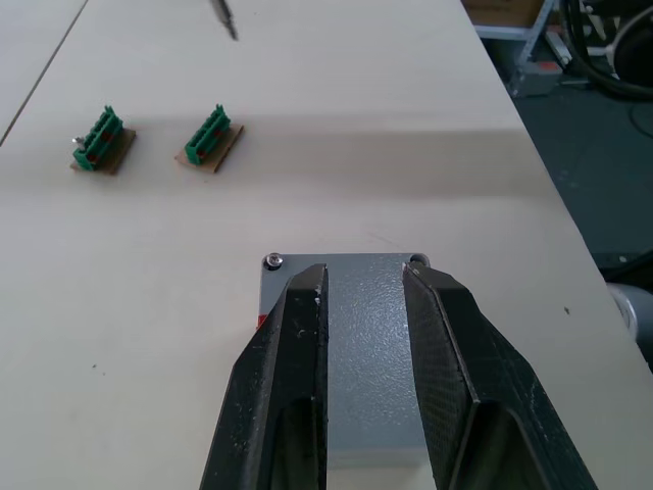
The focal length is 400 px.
I'm checking: pixel column 241, row 185 further than 57 centimetres from the camera? (Y/N)
Answer: N
Is it pixel column 355, row 400 or pixel column 324, row 324 that's farther from the camera?
Answer: Pixel column 355, row 400
Need depth of pixel column 489, row 350 from the camera. Use centimeters.
Answer: Approx. 6.4 centimetres
How far is pixel column 355, row 400 to pixel column 467, row 455? Use centimeters.
Answer: Approx. 7.8 centimetres
What depth does the camera see pixel column 467, row 455 at? Use centimeters.
Answer: Approx. 6.2 centimetres
Which is the far one, pixel column 439, row 334 or pixel column 92, row 428?
Answer: Pixel column 92, row 428
